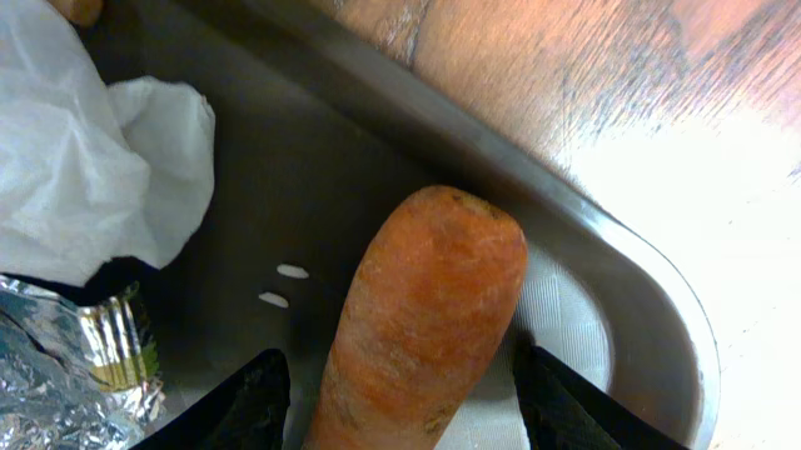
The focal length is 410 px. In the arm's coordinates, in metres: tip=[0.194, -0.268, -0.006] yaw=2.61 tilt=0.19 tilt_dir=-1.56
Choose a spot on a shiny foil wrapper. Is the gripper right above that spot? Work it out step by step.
Shiny foil wrapper: at (54, 393)
Where the gripper would land: (400, 370)
Gap right in the image ≈ -0.088 m
Gap up in the image ≈ -0.012 m
Image right, in the arm's axes = (cos(yaw), sin(yaw)) = (cos(2.61), sin(2.61)) = (-0.862, 0.507)
Image up, in the arm's axes = (-sin(yaw), cos(yaw)) = (-0.507, -0.862)
Move = gap right * image right + gap up * image up = -0.088 * (-0.862, 0.507) + (-0.012) * (-0.507, -0.862) = (0.082, -0.034) m
New position = tip + move = (0.194, -0.268) + (0.082, -0.034) = (0.276, -0.302) m
Length of the move = sqrt(0.082^2 + (-0.034)^2) = 0.089 m
Lined up (within 0.02 m)? 0.089 >= 0.02, so no
